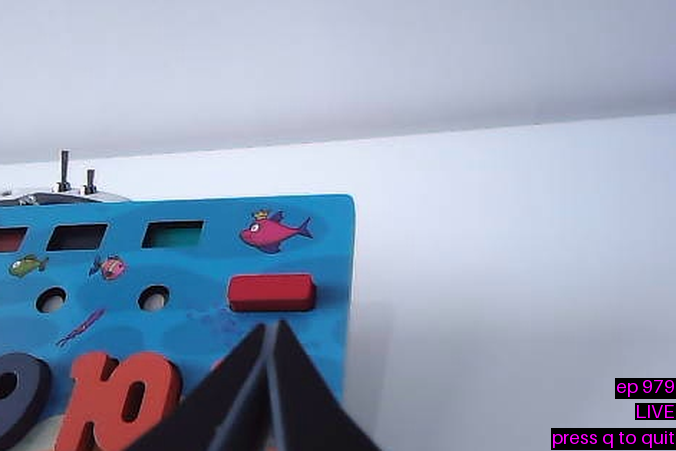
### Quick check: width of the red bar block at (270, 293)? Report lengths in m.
Roughly 0.014 m.

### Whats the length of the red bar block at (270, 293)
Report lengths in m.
Roughly 0.033 m.

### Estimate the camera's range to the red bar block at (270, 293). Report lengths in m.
Roughly 0.243 m.

